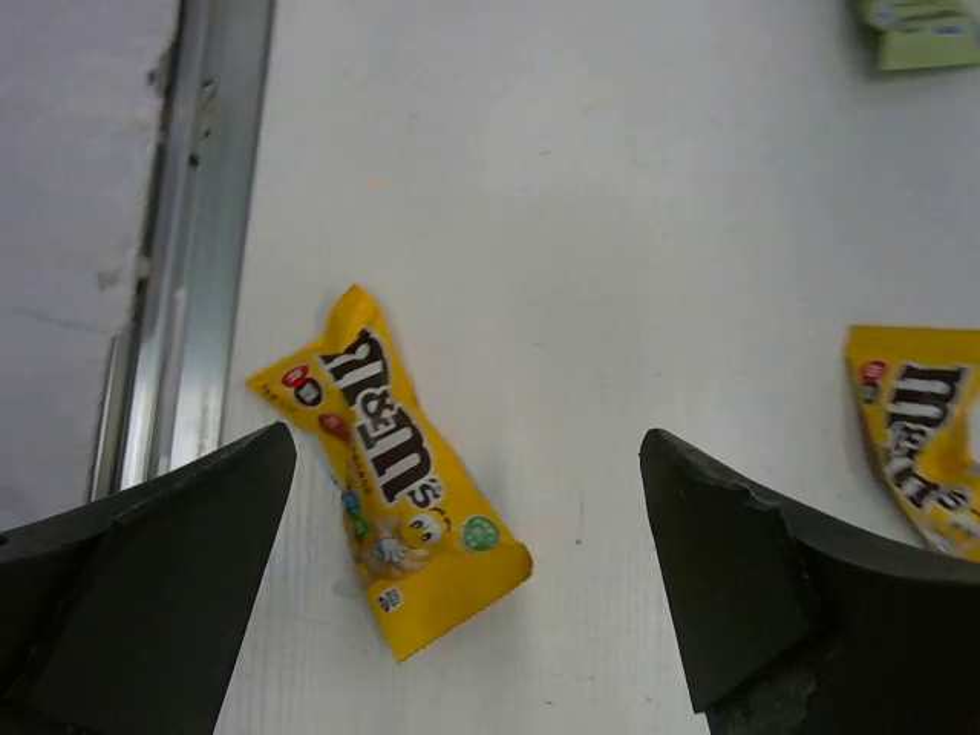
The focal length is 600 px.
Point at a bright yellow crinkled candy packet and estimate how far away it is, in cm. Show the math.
Location: (434, 552)
Edge pixels: (305, 348), (469, 616)
Size in pixels = √((469 - 305)² + (616 - 348)²) = 314 px
Real size ≈ 12.8 cm
Distance from the camera = focal length × real size / size in pixels = 600 × 12.8 / 314 = 24.5 cm
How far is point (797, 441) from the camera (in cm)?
28.6
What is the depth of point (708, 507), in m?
0.11
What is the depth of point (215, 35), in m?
0.30
